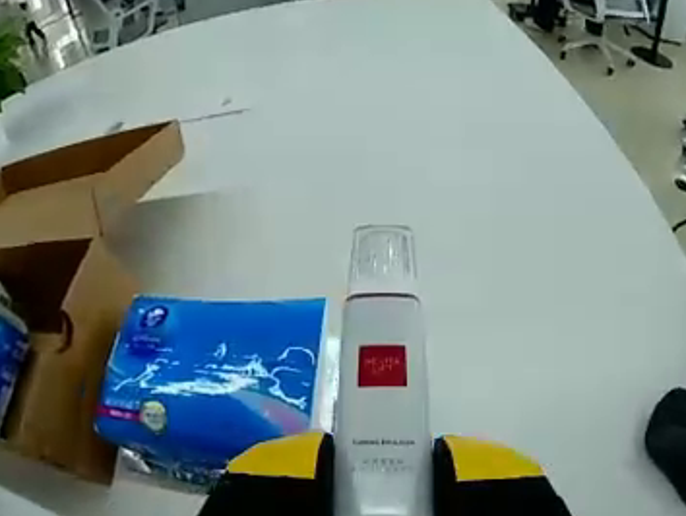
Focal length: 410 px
> how far the white bench at (491,169) from the red label at (382,377)
Give it in millimetres. Leave out the unit.
319
> How much distance separates the camera from the white bench at (491,169)? Give it in millimetres. Leave out the unit.
374
> depth of the red label at (382,377)
Give it in millimetres. Leave out the unit.
109
> The surface at (66,355) and the surface at (363,115): which is further from the camera?
surface at (363,115)
> What depth would a depth sensor at the camera report for the surface at (270,231)? Give it in millimetres. Leave out the unit.
360
> I'd like the distance from the camera to the surface at (130,365). Give it in millimetres. Leave out the unit.
211
